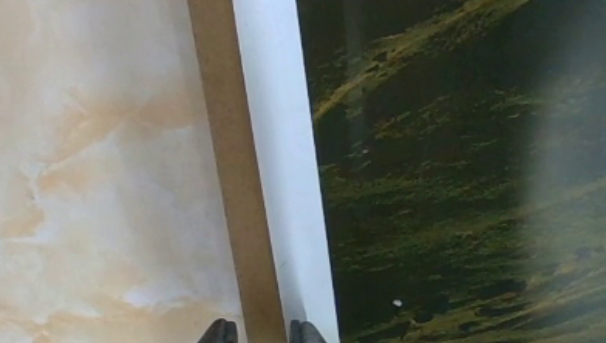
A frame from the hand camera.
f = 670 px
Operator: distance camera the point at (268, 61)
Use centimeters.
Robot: I'd estimate 13.4 centimeters.
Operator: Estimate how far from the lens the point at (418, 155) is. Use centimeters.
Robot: The depth is 13.4 centimeters.
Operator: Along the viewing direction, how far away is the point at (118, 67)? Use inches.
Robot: I'd say 5.7 inches.
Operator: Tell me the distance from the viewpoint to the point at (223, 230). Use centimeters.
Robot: About 14.9 centimeters from the camera.
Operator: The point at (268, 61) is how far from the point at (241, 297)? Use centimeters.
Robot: I'd say 5.4 centimeters.
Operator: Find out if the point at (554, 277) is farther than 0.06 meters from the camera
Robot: Yes.
